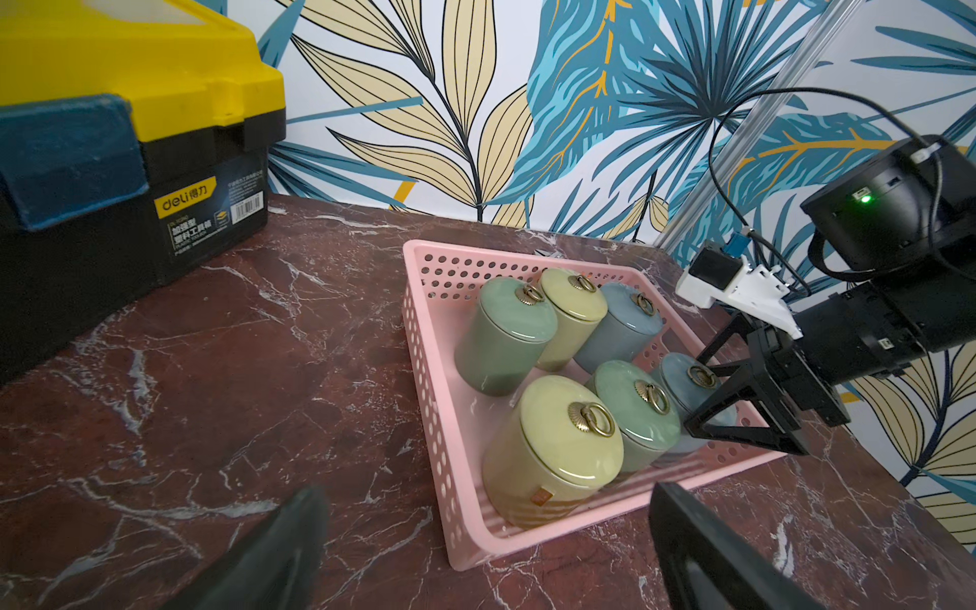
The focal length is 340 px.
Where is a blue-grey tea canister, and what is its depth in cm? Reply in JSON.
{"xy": [682, 375], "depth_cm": 32.7}
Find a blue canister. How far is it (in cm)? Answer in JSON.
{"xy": [632, 325], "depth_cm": 37.2}
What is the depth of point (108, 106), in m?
0.192
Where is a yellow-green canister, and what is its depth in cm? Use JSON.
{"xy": [554, 456], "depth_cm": 21.9}
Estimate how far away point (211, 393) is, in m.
0.256
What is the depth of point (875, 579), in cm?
36.5
